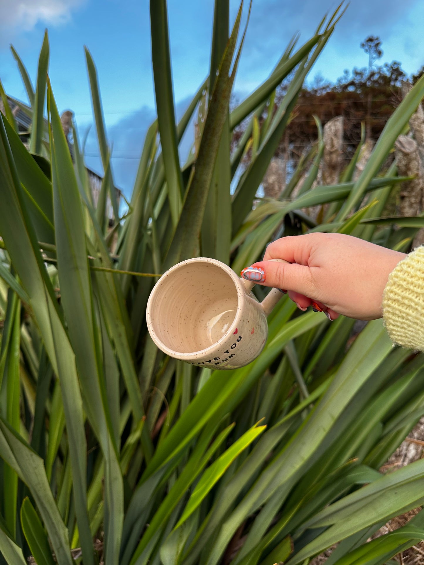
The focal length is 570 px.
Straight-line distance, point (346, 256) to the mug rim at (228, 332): 11.7 cm.
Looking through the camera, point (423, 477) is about 55.0 cm away.
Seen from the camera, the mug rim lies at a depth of 42.7 cm.
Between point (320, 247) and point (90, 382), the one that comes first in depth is point (320, 247).
